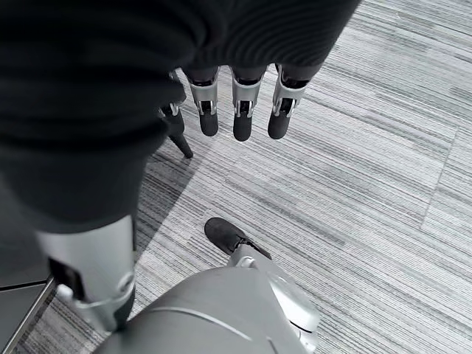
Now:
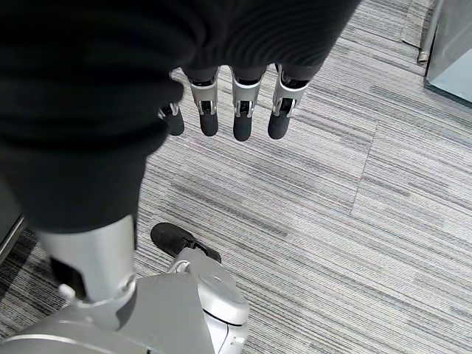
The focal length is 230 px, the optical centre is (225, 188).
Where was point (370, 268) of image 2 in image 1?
[439, 289]
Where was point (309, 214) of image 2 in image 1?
[372, 224]
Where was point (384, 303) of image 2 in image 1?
[452, 329]
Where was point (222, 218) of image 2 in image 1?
[274, 219]
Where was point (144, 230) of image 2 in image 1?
[198, 223]
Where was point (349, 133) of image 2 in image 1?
[424, 139]
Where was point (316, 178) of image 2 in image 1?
[382, 185]
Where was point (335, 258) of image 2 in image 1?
[399, 274]
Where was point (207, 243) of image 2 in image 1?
[258, 243]
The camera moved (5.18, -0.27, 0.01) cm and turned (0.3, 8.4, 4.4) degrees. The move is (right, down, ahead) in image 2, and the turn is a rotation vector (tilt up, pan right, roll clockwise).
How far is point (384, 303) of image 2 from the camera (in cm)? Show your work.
In image 1: (452, 329)
Lens distortion: too large to triangulate
Estimated depth ≈ 53.5 cm
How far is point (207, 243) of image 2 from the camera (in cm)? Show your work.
In image 1: (258, 243)
Lens distortion: small
Without the rotation = (258, 243) rotated by (-0.3, -8.4, -4.4) degrees = (228, 242)
Disparity in x = 228 - 207 = 21 px
Pixels from centre = 228 - 225 = 3 px
Depth = (focal length · move right - pixels from centre · move ahead) / disparity = (230 · 5.18 - 3 · 0.01) / 21 = (1191.4 - 0.03) / 21 = 1191.37 / 21 = 56.7 cm
